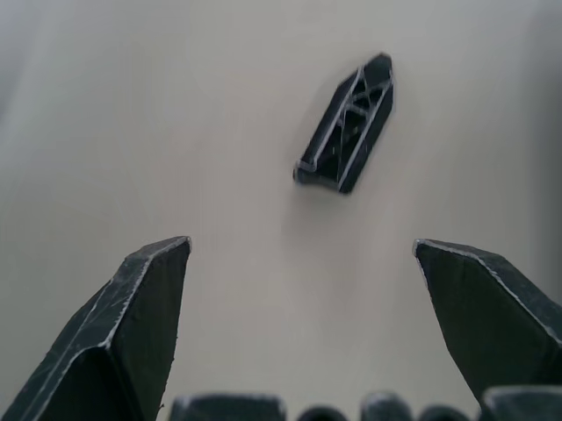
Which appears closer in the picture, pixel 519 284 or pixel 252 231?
pixel 519 284

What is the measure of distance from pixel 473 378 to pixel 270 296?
100 mm

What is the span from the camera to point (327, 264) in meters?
0.16

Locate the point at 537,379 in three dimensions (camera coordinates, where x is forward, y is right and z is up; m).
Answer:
(0.060, 0.045, -0.030)

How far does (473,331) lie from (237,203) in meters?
0.12

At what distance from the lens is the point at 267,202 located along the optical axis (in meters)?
0.17

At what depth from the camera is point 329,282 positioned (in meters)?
0.16

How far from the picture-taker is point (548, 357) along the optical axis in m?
0.06

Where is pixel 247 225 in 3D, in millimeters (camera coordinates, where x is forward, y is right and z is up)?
(173, -17, -9)

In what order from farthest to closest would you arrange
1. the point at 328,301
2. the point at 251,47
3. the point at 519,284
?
the point at 251,47 > the point at 328,301 > the point at 519,284

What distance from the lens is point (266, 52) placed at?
0.19 meters

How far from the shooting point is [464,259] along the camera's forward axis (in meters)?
0.08

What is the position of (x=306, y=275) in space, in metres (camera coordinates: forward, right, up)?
(0.165, 0.012, -0.032)

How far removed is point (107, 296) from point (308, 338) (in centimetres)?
11.3

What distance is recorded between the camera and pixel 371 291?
0.16m

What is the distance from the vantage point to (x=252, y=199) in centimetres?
17.6

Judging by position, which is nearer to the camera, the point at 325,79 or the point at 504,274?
the point at 504,274

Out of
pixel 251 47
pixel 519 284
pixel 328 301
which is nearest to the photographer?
pixel 519 284

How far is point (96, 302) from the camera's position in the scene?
0.209ft

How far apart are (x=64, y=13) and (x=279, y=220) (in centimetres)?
19.3

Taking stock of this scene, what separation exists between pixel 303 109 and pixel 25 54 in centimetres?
18.1

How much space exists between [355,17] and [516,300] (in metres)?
0.17
